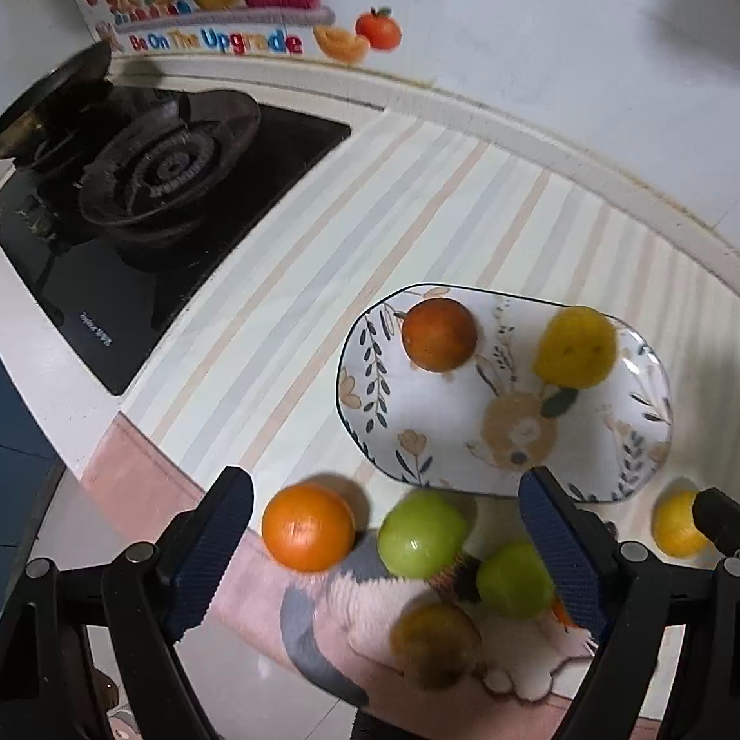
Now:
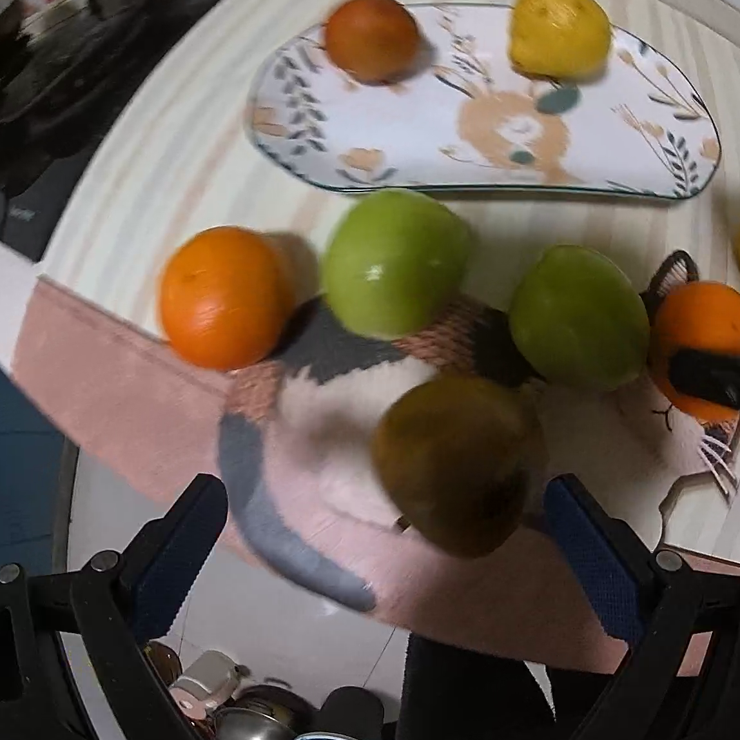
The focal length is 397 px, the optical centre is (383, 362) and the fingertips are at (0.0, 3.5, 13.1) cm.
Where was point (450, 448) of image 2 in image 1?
[436, 652]
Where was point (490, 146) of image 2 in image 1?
[499, 445]
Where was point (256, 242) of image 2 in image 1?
[336, 503]
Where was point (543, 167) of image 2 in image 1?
[530, 467]
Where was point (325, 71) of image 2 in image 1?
[396, 340]
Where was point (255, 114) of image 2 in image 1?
[343, 385]
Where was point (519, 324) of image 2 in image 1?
[481, 579]
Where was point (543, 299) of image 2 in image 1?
[497, 574]
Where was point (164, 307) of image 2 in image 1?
[264, 522]
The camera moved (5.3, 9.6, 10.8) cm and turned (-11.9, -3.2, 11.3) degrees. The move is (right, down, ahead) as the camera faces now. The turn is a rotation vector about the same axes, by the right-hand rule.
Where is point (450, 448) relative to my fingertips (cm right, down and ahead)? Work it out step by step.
Same point in image 1: (436, 652)
Lens distortion: too large to triangulate
Depth: about 11.1 cm
Right of the camera = (x - centre x) * depth / focal length = (450 - 383) * 11.1 / 397 = 1.9 cm
Down from the camera = (y - centre y) * depth / focal length = (448 - 362) * 11.1 / 397 = 2.4 cm
From the fingertips = (right, down, depth) - fingertips = (1.9, 2.4, 11.1) - (0.0, 3.5, 13.1) = (1.9, -1.1, -2.0) cm
Between the fingers? maybe
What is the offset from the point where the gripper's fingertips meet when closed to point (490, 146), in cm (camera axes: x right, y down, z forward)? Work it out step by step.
Same point in image 1: (499, 445)
Lens distortion: too large to triangulate
Depth: about 17.9 cm
Right of the camera: about 5.6 cm
Down from the camera: about -11.3 cm
From the fingertips = (right, down, depth) - fingertips = (5.6, -11.3, 17.9) - (0.0, 3.5, 13.1) = (5.6, -14.8, 4.8) cm
Between the fingers? no
